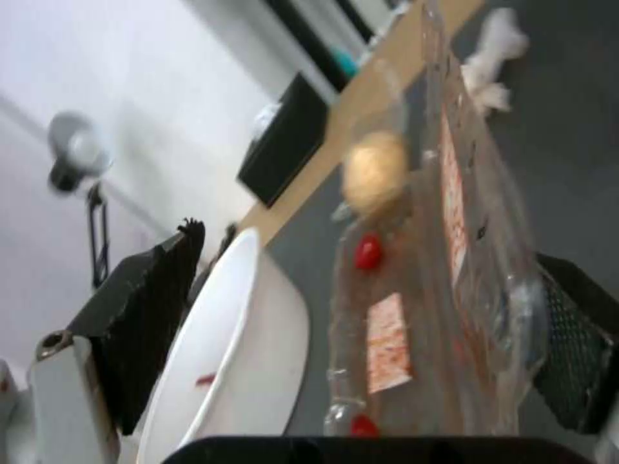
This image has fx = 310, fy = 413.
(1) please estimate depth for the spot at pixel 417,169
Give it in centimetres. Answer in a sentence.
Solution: The spot at pixel 417,169 has a depth from the camera of 33.8 centimetres.
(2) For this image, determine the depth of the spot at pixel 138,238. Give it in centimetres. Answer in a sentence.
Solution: The distance between the lens and the spot at pixel 138,238 is 100.6 centimetres.
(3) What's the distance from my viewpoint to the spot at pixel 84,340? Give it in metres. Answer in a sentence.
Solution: From the viewpoint of this photo, the spot at pixel 84,340 is 0.071 metres away.
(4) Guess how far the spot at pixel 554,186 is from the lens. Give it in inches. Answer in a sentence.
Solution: The estimated depth of the spot at pixel 554,186 from the camera is 8.2 inches.
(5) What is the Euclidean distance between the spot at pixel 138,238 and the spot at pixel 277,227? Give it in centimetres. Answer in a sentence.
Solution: The straight-line distance between the spot at pixel 138,238 and the spot at pixel 277,227 is 60.9 centimetres.
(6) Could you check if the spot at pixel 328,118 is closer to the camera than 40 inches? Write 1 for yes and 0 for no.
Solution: 1
